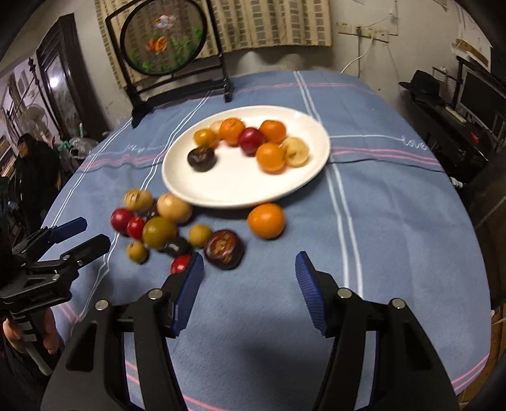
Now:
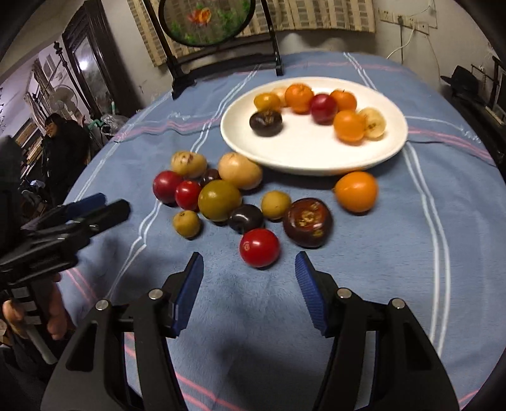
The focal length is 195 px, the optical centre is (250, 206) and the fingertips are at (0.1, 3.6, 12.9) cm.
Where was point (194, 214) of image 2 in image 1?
[141, 245]
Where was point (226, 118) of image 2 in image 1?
[167, 156]
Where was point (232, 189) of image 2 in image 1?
[168, 224]
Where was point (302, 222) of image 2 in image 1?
[216, 249]
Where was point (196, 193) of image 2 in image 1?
[141, 227]
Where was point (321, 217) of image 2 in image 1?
[231, 245]
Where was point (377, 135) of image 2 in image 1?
[299, 162]
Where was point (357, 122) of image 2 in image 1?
[278, 153]
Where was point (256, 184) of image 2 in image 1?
[187, 218]
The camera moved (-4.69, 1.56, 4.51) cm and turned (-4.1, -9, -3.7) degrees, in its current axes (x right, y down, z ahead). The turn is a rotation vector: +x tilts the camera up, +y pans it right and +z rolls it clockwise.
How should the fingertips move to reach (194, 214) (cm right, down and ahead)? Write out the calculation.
Same point in image 1: (141, 245)
Lens distortion: too large to triangulate
Depth ≈ 18.0 cm
Right of the camera ≈ -5.4 cm
Down from the camera ≈ 0.8 cm
From the fingertips = (right, down, depth) - fingertips = (-5.4, 0.8, 18.0) - (0.1, 3.6, 12.9) = (-5.5, -2.8, 5.1) cm
If I closed now, would that point be between the fingertips? no
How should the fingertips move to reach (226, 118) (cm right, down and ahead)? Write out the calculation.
Same point in image 1: (167, 156)
Lens distortion: too large to triangulate
Depth ≈ 25.5 cm
Right of the camera ≈ -3.5 cm
Down from the camera ≈ -12.5 cm
From the fingertips = (right, down, depth) - fingertips = (-3.5, -12.5, 25.5) - (0.1, 3.6, 12.9) = (-3.6, -16.1, 12.6) cm
If I closed now, would that point be between the fingertips? no
